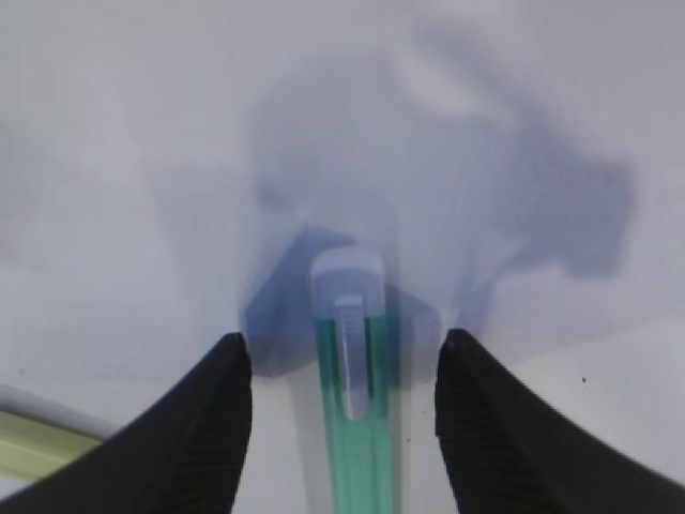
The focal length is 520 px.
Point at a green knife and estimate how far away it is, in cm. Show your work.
Pixel: (353, 428)
Endpoints: (321, 383), (390, 378)
Apparent size = √((390 − 321)² + (383 − 378)²) = 69 px
True size ≈ 1.5 cm
Depth = focal length × true size ÷ apparent size = 520 × 1.5 ÷ 69 = 11.3 cm
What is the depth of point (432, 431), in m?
0.135
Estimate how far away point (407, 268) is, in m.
0.115
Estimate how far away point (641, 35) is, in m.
0.095
